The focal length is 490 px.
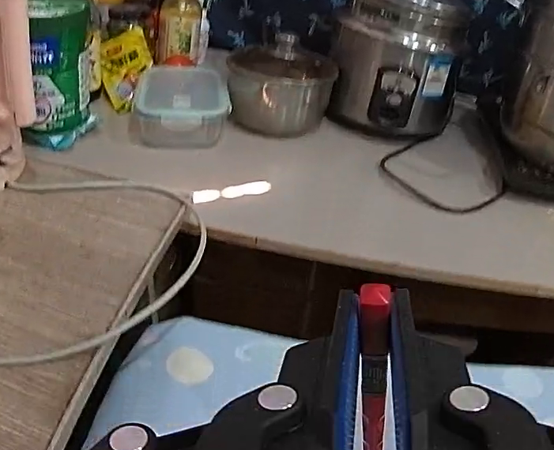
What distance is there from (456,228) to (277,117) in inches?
12.99

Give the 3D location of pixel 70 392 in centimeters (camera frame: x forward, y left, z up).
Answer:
(35.0, 17.0, -13.5)

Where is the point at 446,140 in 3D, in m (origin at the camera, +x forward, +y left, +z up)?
(0.859, -0.314, 0.157)

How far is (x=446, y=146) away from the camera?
2.748 feet

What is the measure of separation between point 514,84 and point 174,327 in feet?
2.126

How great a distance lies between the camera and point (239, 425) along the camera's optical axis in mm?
72

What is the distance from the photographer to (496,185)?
742 mm

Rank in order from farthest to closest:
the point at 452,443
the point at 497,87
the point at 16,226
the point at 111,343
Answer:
the point at 497,87, the point at 16,226, the point at 111,343, the point at 452,443

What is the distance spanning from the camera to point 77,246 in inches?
19.13

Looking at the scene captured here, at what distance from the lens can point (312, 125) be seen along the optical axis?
80.4cm

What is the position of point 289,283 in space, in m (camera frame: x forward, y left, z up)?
(0.776, -0.019, -0.093)

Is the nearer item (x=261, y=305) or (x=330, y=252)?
(x=330, y=252)

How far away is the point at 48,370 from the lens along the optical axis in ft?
1.188

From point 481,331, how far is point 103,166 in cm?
66.3

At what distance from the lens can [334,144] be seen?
31.23 inches

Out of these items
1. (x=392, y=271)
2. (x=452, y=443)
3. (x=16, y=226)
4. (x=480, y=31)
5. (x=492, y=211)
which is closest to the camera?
(x=452, y=443)

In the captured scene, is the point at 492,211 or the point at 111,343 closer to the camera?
the point at 111,343

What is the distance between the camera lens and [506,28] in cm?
90.7

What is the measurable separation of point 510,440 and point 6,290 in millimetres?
469

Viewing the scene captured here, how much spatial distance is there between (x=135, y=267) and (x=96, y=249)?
51 millimetres

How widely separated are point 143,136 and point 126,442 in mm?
686

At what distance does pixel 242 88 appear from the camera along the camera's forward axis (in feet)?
2.472
